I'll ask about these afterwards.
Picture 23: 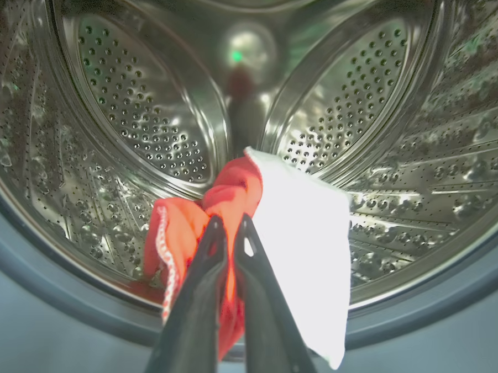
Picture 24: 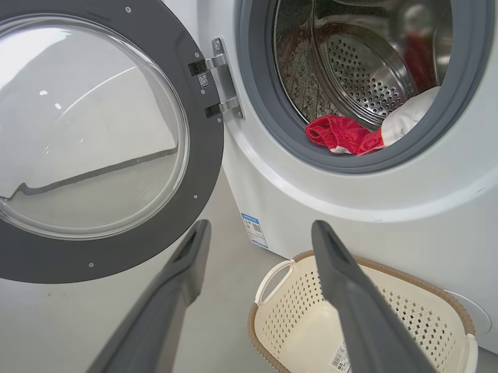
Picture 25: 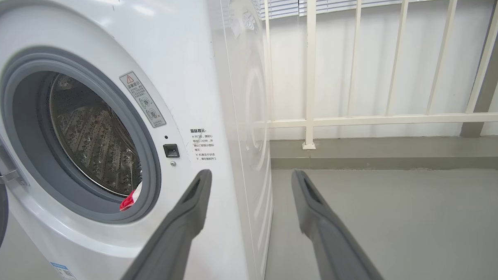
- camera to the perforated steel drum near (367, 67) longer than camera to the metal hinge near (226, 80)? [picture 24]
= yes
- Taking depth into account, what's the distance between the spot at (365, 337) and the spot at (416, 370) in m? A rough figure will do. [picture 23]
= 0.03
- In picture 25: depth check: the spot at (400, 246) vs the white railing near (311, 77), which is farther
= white railing near (311, 77)
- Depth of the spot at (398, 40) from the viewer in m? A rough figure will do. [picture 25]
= 0.86
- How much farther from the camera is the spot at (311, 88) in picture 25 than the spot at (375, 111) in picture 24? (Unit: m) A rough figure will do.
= 0.33
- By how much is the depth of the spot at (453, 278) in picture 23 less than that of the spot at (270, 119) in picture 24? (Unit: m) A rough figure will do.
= 0.26
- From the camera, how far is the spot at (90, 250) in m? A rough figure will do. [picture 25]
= 0.42
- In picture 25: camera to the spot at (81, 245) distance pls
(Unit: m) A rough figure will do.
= 0.42
